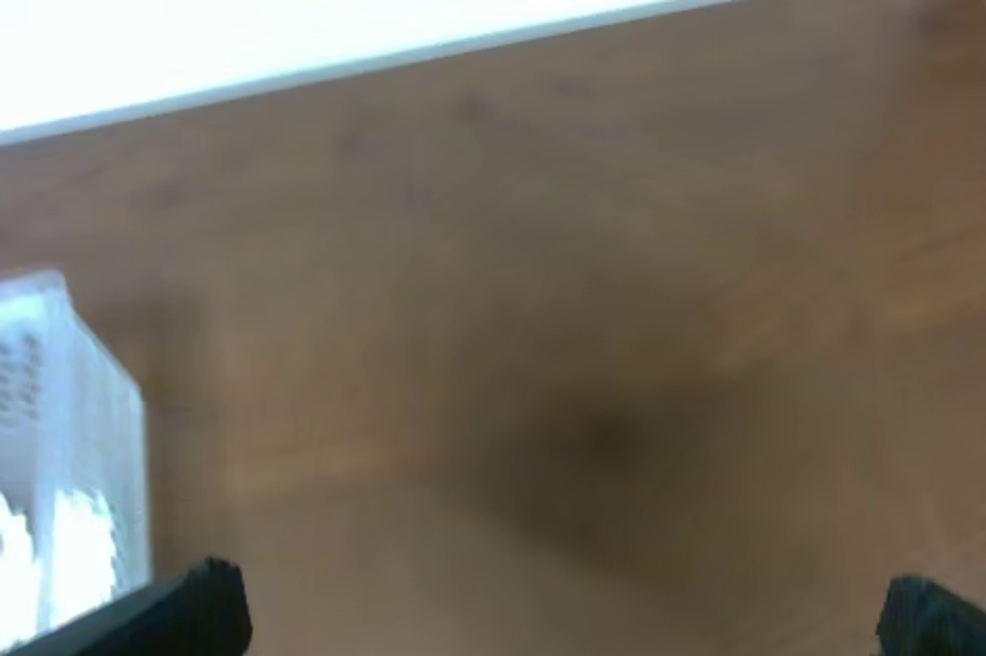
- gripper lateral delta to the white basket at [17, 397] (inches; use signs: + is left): 11.5
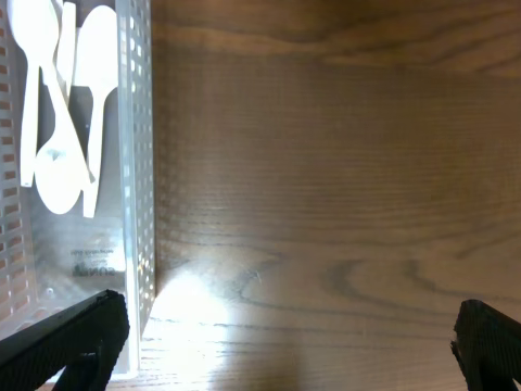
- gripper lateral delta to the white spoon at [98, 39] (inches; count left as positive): 6.0
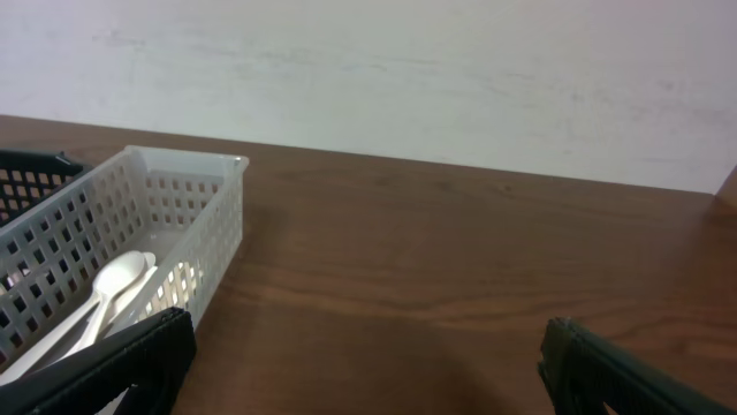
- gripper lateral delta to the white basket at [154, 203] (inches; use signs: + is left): 8.6
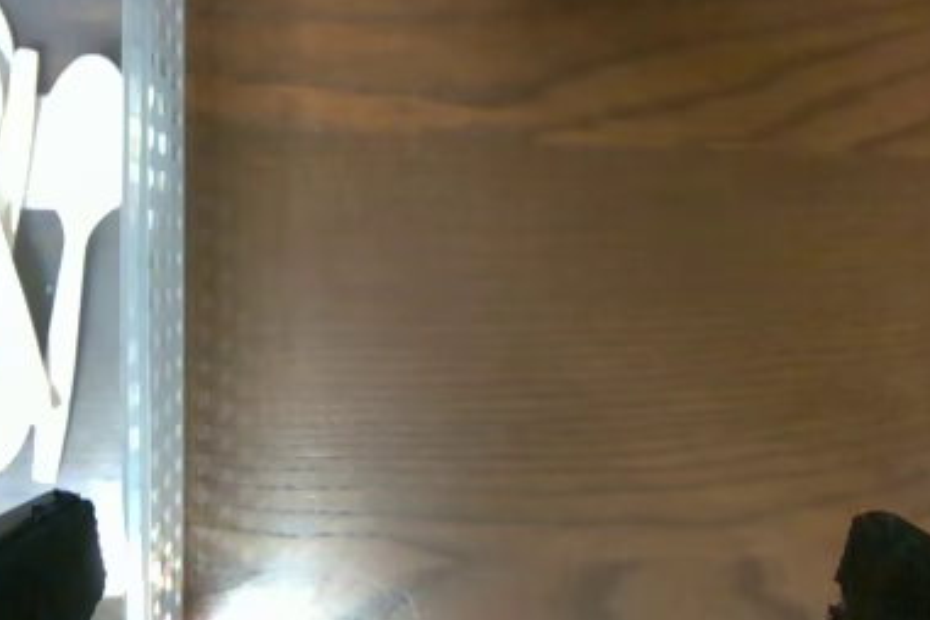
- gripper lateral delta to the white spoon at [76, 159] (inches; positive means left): 6.1
